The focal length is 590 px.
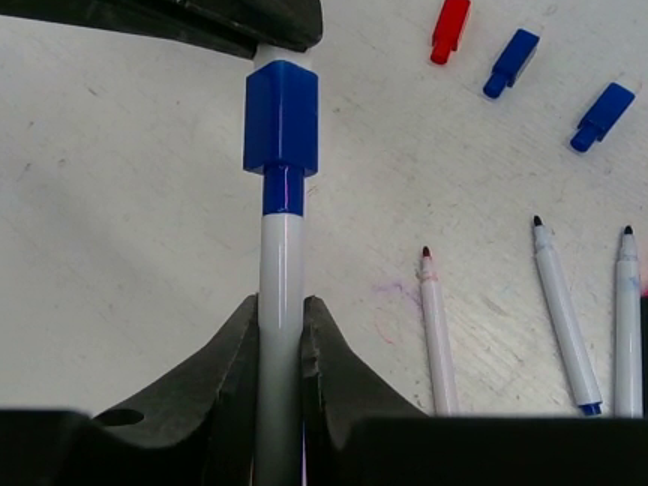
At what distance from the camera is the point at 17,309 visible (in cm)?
30.4

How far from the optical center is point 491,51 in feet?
0.980

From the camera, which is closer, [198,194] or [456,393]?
[456,393]

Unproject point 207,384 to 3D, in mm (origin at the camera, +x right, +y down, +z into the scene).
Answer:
(-18, 22, 90)

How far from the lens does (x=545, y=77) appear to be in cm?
29.0

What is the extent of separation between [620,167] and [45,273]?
291mm

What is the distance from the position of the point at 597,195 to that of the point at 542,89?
5.9cm

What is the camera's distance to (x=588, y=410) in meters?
0.242

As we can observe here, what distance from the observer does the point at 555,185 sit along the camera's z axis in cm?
27.6

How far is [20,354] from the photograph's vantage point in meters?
0.297

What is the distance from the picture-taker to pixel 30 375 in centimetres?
29.3

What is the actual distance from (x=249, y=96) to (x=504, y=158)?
18.6cm

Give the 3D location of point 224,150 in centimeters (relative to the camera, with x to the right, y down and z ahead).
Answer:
(-5.3, -4.8, 30.9)

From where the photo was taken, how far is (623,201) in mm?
269

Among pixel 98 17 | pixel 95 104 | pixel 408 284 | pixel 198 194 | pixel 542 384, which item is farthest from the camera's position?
pixel 95 104

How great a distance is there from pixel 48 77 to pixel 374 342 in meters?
0.244

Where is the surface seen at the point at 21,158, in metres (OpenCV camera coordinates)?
(-0.172, -0.048, 0.328)

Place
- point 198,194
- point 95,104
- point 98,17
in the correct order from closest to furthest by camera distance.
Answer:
point 98,17 < point 198,194 < point 95,104

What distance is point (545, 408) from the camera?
0.825ft

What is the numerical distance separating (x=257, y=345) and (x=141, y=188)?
0.712 ft

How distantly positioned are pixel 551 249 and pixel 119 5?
21.1cm

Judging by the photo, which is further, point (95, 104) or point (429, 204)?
point (95, 104)

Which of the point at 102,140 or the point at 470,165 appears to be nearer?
the point at 470,165
